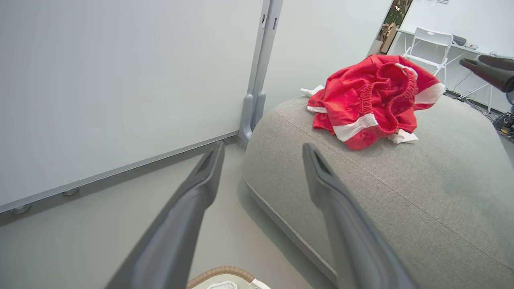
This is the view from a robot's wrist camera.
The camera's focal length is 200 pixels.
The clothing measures 17.5 cm across.
